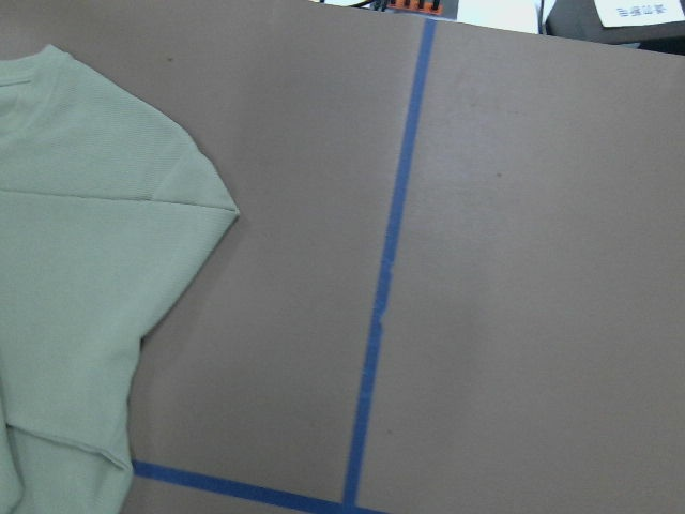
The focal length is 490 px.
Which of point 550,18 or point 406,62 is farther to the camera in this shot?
point 550,18

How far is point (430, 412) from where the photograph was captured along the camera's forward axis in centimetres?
35.4

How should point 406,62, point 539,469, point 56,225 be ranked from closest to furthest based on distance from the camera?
point 539,469
point 56,225
point 406,62

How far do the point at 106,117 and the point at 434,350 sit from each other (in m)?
0.329

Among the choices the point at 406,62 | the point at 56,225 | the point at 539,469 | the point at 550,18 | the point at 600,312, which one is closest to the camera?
the point at 539,469

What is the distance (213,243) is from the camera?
15.26 inches

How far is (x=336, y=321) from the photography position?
0.372m

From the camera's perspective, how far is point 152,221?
1.289 ft

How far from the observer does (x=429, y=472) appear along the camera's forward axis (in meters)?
0.344

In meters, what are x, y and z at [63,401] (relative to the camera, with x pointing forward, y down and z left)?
(0.360, 0.106, 0.204)

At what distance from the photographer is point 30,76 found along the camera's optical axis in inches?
16.83

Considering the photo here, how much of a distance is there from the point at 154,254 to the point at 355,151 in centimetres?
17.9

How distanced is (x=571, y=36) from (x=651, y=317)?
291mm

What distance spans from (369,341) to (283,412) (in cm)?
8.1

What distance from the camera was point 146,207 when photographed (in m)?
0.396

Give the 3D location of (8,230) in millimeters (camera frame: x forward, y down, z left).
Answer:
(394, -20, 268)

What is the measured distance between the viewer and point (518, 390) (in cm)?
35.7

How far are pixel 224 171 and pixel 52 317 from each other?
17.1 centimetres

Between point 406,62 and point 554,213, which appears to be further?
point 406,62

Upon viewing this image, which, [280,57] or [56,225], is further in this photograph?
[280,57]

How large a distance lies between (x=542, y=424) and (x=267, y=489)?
199 millimetres

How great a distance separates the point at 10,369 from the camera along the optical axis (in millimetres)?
366

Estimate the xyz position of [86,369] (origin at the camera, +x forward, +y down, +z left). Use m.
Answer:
(0.365, 0.085, 0.190)
